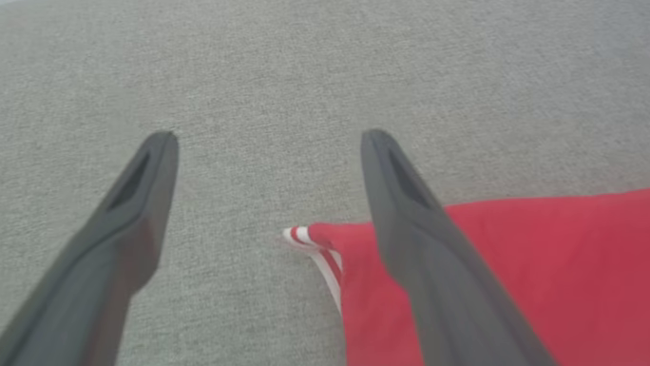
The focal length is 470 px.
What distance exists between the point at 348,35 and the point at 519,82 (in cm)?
11.4

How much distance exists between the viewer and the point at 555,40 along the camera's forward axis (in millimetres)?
306

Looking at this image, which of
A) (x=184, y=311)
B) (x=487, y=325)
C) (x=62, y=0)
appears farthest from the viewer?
(x=62, y=0)

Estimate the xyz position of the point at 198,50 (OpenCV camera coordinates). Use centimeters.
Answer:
(-8.9, -9.3, 31.3)

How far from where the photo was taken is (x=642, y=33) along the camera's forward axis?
309 millimetres

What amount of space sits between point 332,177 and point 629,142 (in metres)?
0.16

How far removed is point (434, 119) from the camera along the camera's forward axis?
0.27 metres

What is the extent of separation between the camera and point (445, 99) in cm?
27.7

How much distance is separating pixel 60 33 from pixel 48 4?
0.206 feet

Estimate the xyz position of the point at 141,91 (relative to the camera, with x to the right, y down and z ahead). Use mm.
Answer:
(-119, -59, 288)

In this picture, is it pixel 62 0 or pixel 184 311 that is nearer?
pixel 184 311

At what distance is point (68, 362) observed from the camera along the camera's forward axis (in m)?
0.06

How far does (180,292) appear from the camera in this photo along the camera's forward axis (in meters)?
0.21

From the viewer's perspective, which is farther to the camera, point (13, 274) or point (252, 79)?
point (252, 79)

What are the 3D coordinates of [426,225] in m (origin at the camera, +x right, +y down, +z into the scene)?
(0.017, 0.007, 0.080)

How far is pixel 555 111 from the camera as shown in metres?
0.27

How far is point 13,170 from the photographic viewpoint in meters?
0.25

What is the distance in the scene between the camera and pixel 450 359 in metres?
0.07

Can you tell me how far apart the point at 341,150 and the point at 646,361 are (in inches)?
6.04

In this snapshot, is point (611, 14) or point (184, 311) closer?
point (184, 311)

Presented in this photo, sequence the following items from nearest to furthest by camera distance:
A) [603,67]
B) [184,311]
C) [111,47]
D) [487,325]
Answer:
1. [487,325]
2. [184,311]
3. [603,67]
4. [111,47]

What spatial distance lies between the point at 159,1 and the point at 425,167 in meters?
0.26

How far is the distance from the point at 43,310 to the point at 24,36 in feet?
1.20
